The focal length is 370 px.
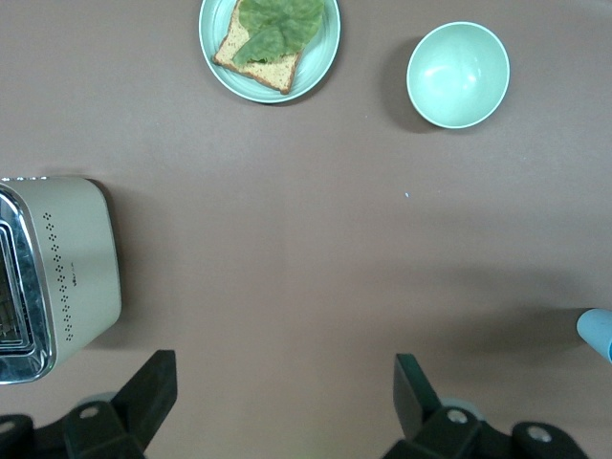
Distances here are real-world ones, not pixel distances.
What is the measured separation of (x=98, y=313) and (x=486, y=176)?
61.2 cm

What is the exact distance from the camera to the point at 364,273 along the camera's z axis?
0.594 metres

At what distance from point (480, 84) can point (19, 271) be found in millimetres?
639

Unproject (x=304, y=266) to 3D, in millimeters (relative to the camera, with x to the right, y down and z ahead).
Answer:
(-7, 52, 595)

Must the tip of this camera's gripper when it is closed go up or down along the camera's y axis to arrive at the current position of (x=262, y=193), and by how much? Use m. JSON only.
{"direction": "up", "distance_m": 0.124}

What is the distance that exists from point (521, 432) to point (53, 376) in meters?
0.773

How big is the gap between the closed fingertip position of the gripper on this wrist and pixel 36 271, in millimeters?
405

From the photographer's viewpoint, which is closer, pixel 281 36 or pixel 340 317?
pixel 281 36

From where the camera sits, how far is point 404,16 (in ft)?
1.729

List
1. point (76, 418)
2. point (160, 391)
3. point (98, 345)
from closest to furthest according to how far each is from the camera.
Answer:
point (76, 418)
point (160, 391)
point (98, 345)

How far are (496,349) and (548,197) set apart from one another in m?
0.257

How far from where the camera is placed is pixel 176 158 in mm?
572

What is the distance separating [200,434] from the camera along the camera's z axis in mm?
657

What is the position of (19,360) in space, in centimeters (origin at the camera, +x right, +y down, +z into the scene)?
(-35.6, 15.7, 45.3)

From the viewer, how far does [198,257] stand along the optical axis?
0.599m

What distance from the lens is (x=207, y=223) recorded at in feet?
1.931

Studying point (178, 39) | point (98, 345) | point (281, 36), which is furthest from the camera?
point (98, 345)

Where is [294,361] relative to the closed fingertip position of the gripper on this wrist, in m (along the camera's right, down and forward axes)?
(-0.015, 0.155, 0.461)

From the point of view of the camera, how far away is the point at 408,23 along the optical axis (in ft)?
1.733

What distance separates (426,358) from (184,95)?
570 millimetres

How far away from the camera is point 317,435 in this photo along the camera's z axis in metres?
0.648

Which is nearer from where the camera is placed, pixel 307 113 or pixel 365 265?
pixel 307 113

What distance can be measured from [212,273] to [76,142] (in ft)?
0.965

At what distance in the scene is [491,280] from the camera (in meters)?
0.589

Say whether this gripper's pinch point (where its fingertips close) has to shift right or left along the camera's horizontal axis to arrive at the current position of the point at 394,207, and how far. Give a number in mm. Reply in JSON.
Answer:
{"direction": "right", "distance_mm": 143}

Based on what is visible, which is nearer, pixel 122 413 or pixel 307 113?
pixel 122 413

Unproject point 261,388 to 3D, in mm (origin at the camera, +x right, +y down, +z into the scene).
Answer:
(-82, 267, 637)
